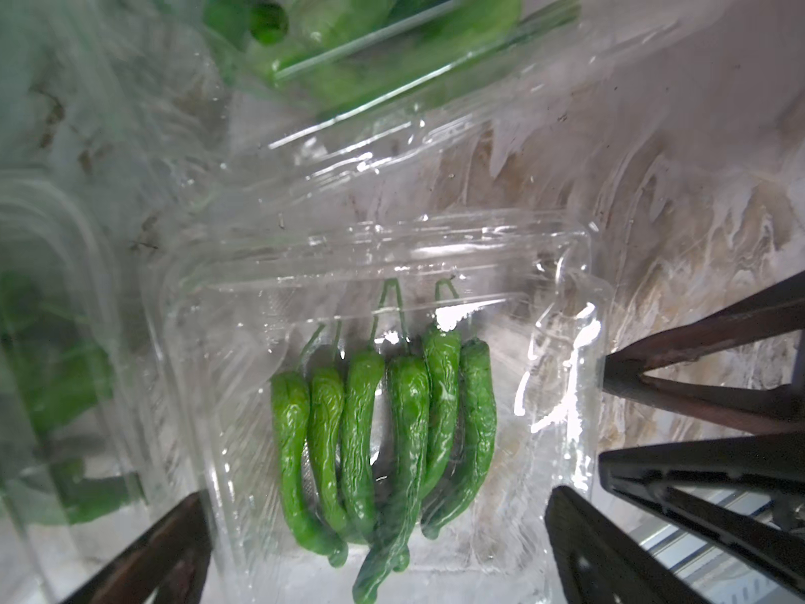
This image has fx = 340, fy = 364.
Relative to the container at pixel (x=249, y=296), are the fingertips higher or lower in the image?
Lower
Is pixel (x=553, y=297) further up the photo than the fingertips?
Yes
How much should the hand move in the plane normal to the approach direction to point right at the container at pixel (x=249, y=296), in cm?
5.7cm to the left and 2.8cm up
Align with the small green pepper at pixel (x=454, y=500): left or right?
Right
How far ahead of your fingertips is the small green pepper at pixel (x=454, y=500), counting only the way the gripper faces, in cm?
4.8cm
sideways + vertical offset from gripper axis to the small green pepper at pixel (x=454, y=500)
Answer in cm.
3.5cm to the right and 6.5cm down
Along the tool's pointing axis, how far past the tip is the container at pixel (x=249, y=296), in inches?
2.7in
